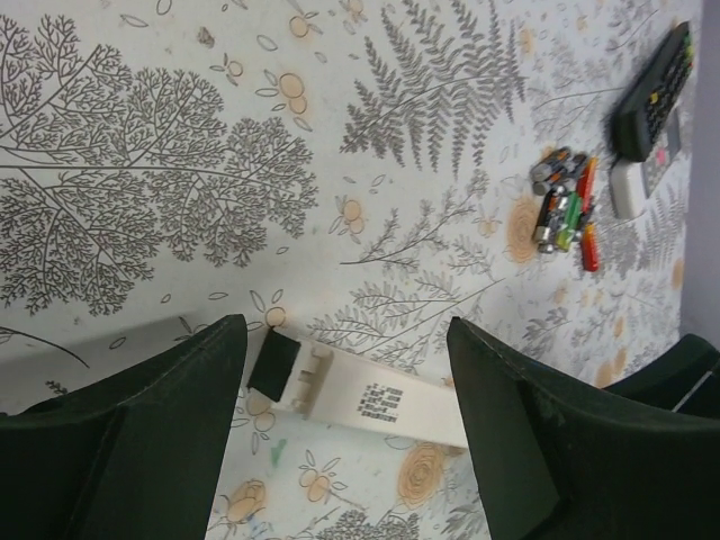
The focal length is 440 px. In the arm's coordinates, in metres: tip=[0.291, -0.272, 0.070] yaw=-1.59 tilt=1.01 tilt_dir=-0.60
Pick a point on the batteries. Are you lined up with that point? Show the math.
Batteries: at (565, 208)
Going straight down, the gripper lands at: (271, 308)
Gap right in the picture ≈ 0.231 m
Gap up in the picture ≈ 0.050 m
Picture right, in the arm's axes = (cos(yaw), sin(yaw)) = (cos(-1.59), sin(-1.59)) = (-0.019, -1.000)
Picture up, in the arm's axes = (-sin(yaw), cos(yaw)) = (1.000, -0.019)
Move = gap right × picture right + gap up × picture up = 0.231 × (-0.019, -1.000) + 0.050 × (1.000, -0.019) = (0.046, -0.232) m
Goal = tip + move = (0.291, -0.272) + (0.046, -0.232) = (0.337, -0.504) m
Distance to move = √(0.046² + (-0.232)²) = 0.237 m
Lined up (within 0.02 m)? 0.237 ≥ 0.02, so no
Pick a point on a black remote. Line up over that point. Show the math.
Black remote: at (653, 84)
Going straight down, the gripper lands at: (271, 308)
Gap right in the picture ≈ 0.341 m
Gap up in the picture ≈ 0.157 m
Picture right, in the arm's axes = (cos(yaw), sin(yaw)) = (cos(-1.59), sin(-1.59)) = (-0.019, -1.000)
Picture up, in the arm's axes = (-sin(yaw), cos(yaw)) = (1.000, -0.019)
Move = gap right × picture right + gap up × picture up = 0.341 × (-0.019, -1.000) + 0.157 × (1.000, -0.019) = (0.151, -0.344) m
Goal = tip + move = (0.291, -0.272) + (0.151, -0.344) = (0.442, -0.616) m
Distance to move = √(0.151² + (-0.344)²) = 0.376 m
Lined up already (within 0.02 m)? 0.376 ≥ 0.02, so no
